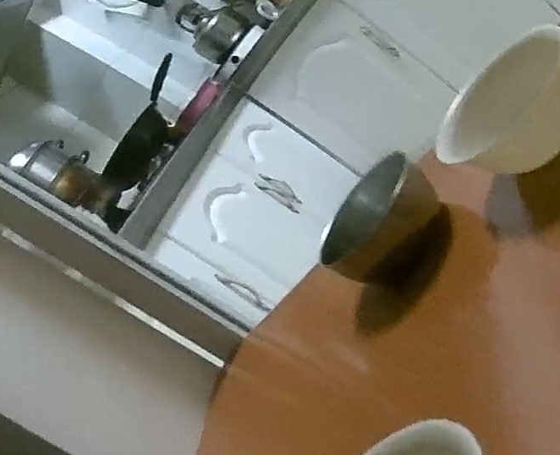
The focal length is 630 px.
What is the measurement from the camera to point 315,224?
4.834 feet

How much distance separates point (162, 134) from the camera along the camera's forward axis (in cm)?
163.4

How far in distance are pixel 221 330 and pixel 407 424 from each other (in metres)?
0.370

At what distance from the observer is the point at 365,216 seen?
0.452 meters

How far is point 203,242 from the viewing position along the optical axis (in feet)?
3.895

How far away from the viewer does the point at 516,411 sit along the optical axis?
231mm

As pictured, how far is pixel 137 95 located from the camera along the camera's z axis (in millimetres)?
1987

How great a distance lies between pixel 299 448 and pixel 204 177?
3.340ft

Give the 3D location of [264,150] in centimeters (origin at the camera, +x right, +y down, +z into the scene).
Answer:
(-3.8, -19.2, 158.0)

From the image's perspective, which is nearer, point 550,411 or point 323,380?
point 550,411

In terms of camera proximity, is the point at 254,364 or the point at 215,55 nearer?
the point at 254,364

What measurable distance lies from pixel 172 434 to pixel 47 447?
0.124 meters

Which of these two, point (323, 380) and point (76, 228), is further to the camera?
point (76, 228)

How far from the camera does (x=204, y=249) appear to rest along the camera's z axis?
117.5 cm

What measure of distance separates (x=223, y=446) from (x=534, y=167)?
0.342 m

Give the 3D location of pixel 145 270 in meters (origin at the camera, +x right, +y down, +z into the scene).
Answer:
(-0.135, 0.040, 0.628)

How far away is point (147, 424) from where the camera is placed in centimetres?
55.8

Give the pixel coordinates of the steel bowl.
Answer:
(379, 219)
